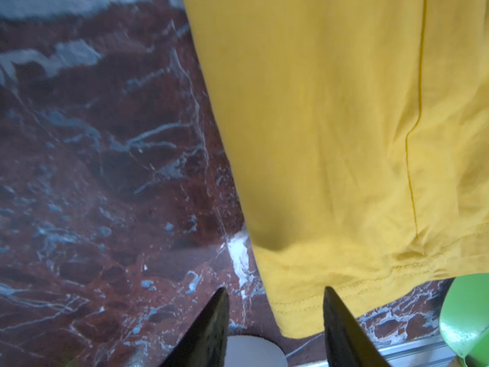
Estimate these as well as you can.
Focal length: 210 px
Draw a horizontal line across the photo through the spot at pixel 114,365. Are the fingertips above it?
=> Yes.
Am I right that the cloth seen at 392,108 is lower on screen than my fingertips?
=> No.
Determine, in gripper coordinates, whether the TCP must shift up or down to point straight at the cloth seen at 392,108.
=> Up.
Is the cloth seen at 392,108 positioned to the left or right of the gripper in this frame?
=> Right.
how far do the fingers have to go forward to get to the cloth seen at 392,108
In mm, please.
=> 41 mm.
